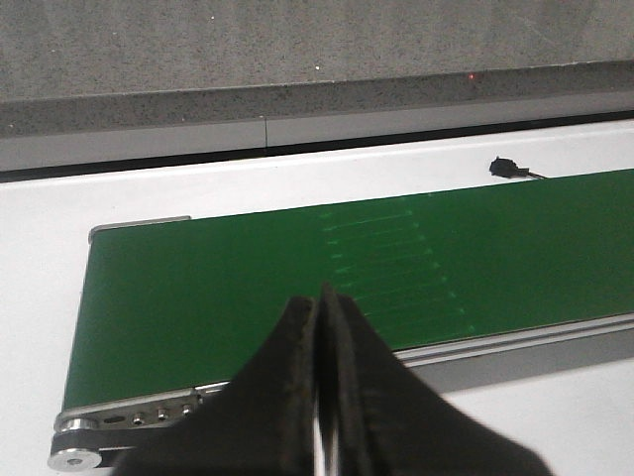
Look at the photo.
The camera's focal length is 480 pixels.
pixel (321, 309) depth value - 11.7 centimetres
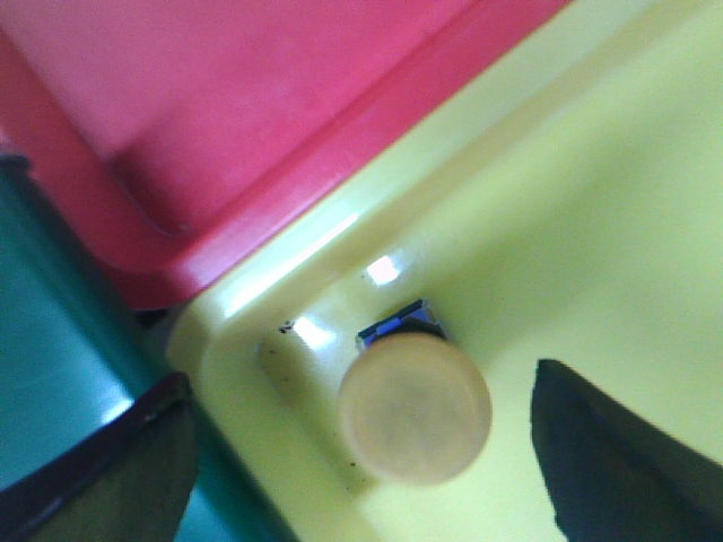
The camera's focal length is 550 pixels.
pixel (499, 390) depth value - 20.8 centimetres
